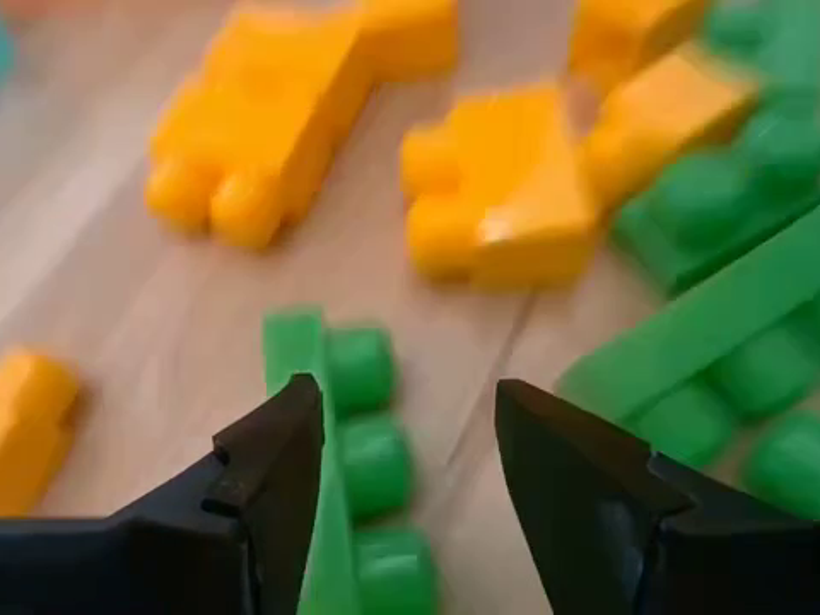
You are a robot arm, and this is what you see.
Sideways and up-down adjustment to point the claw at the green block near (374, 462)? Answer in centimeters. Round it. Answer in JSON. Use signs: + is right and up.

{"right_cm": 0, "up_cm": -4}

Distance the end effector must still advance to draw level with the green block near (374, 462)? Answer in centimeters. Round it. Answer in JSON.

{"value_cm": 3}

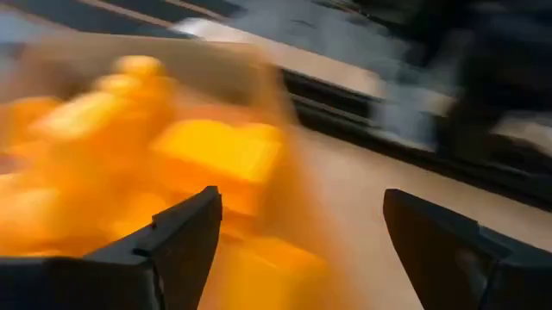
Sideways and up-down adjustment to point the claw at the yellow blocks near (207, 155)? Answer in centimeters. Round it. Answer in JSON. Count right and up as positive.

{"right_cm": -5, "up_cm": 0}

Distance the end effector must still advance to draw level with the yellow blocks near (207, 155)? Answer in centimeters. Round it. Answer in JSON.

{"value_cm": 6}

